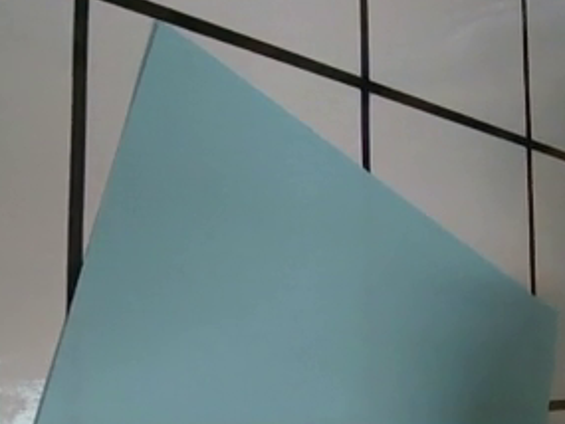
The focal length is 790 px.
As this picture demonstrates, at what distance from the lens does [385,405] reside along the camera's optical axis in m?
0.235

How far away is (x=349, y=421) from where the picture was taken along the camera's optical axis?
222 millimetres

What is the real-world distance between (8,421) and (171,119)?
0.080m

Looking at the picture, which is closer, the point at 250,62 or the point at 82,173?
the point at 82,173

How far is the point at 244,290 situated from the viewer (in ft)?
0.654

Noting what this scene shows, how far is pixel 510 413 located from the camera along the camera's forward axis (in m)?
0.286

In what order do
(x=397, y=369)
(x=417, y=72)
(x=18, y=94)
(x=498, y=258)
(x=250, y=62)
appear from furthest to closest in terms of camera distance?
(x=498, y=258) > (x=417, y=72) > (x=397, y=369) > (x=250, y=62) > (x=18, y=94)

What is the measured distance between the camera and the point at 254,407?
7.74 inches

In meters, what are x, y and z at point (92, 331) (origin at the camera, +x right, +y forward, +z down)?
(-0.041, 0.165, 0.026)

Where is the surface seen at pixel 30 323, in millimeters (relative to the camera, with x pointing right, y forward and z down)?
(-52, 155, 23)

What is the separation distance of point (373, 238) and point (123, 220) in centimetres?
9.1

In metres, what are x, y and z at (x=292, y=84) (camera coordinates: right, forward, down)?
(0.002, 0.222, -0.035)

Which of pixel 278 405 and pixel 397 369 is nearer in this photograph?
pixel 278 405

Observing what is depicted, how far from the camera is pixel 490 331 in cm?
28.2

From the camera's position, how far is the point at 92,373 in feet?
0.536

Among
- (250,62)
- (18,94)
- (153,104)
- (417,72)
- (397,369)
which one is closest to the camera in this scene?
(18,94)

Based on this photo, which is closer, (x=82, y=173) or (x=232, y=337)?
(x=82, y=173)

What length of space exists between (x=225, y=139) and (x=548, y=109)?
0.178 m

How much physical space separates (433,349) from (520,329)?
5.6 centimetres

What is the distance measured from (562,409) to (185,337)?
19.0 centimetres

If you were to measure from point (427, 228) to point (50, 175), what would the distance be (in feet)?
0.451

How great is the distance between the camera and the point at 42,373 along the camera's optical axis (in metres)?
0.155

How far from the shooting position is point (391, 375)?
23.8cm
